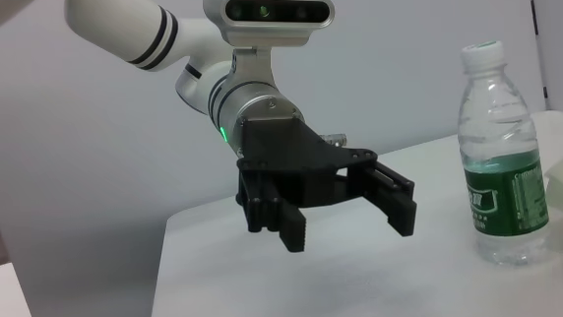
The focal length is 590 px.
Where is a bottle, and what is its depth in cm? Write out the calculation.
Position in the image: (497, 131)
Endpoints: (482, 44), (517, 265)
Size in pixels = √((517 - 482)² + (265 - 44)²) = 224 px
Actual size ≈ 18.0 cm
Depth = focal length · actual size / size in pixels = 590 · 18.0 / 224 = 47.4 cm
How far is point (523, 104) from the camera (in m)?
0.470
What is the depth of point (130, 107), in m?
0.828
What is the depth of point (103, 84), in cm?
80.8
